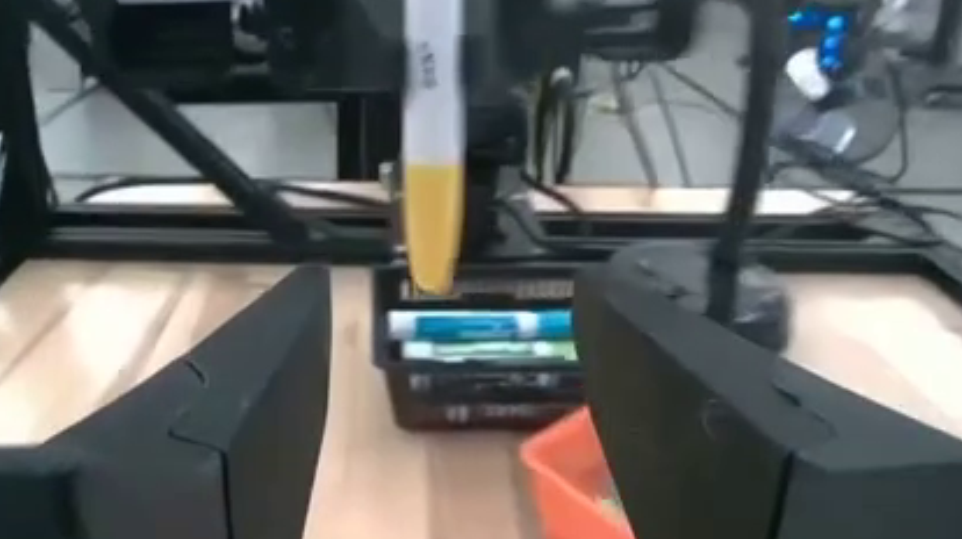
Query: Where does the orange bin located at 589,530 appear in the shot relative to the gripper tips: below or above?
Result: The orange bin located at 589,530 appears below the gripper tips in the shot.
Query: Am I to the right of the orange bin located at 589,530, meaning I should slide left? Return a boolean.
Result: False
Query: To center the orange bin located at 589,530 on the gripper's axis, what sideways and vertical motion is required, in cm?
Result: The sideways and vertical offset from the gripper's axis to the orange bin located at 589,530 is 7.4cm right and 19.6cm down.
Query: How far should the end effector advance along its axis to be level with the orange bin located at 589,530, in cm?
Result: The approach-axis offset between the TCP and the orange bin located at 589,530 is 13.9cm.
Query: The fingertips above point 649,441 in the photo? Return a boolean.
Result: True.
